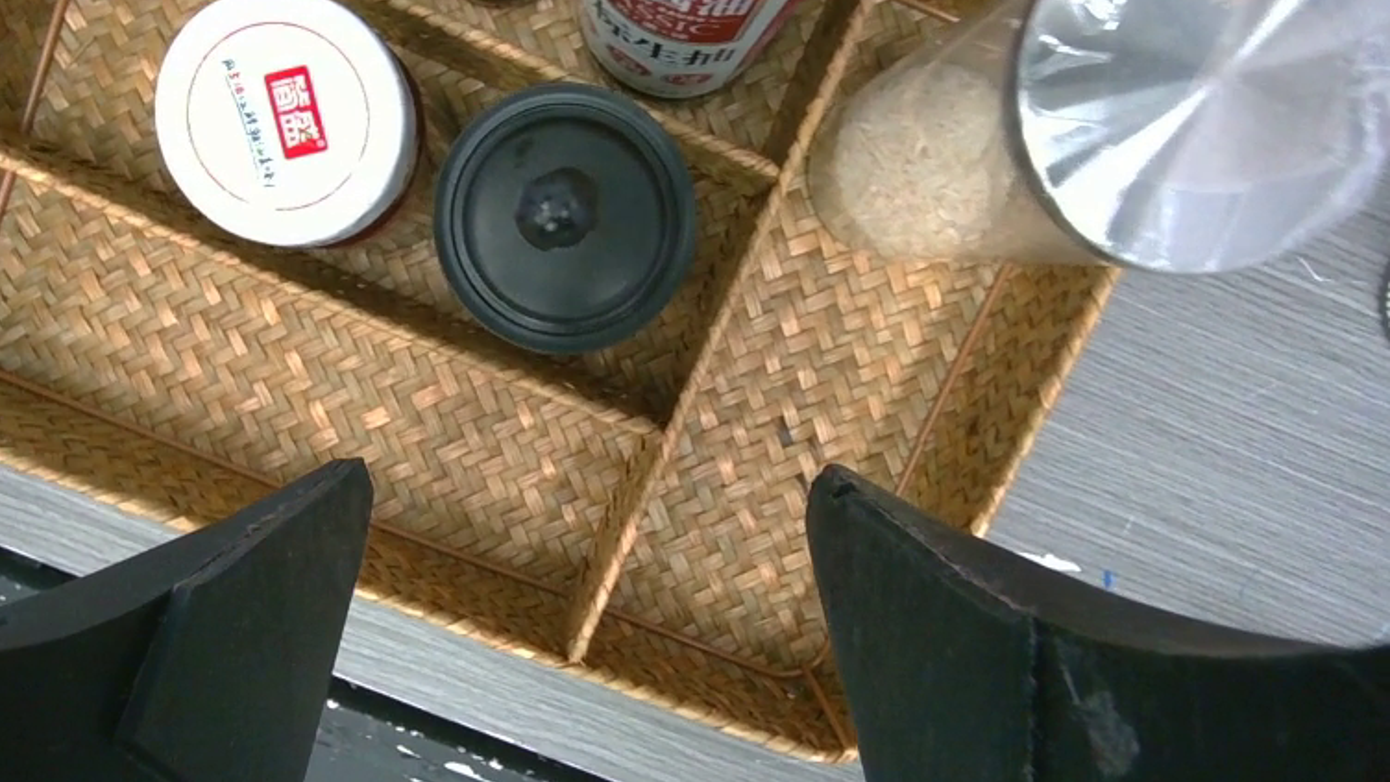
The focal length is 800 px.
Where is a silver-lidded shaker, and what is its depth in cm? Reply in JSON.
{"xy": [1117, 95], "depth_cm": 13.6}
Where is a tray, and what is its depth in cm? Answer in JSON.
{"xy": [379, 392], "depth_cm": 29.9}
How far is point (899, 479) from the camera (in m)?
0.299
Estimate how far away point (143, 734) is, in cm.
7.7
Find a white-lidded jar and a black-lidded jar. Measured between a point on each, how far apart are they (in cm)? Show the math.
White-lidded jar: pixel (285, 113), depth ≈ 19.1 cm
Black-lidded jar: pixel (562, 213), depth ≈ 14.4 cm
Gap across the image ≈ 7.7 cm
Depth gap = 19.1 − 14.4 = 4.7 cm
Total distance = √(gap across the image² + depth gap²) = √(7.7² + 4.7²) = 9.0 cm
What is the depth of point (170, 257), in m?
0.290
